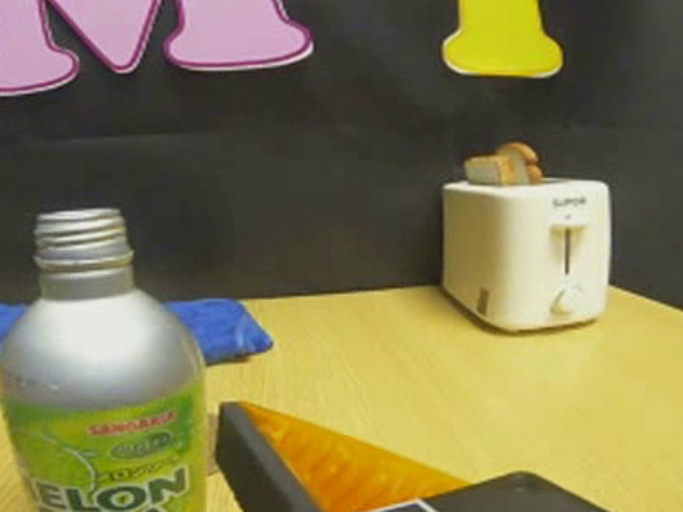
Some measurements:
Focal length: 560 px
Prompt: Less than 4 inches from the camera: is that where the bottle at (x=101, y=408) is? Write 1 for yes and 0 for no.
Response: 0

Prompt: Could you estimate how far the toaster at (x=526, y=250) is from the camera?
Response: 19.0 inches

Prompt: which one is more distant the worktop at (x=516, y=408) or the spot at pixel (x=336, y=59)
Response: the spot at pixel (x=336, y=59)

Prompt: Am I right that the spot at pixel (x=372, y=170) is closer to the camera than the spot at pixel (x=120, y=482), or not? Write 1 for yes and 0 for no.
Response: 0

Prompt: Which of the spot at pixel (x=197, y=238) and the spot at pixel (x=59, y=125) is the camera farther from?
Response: the spot at pixel (x=197, y=238)

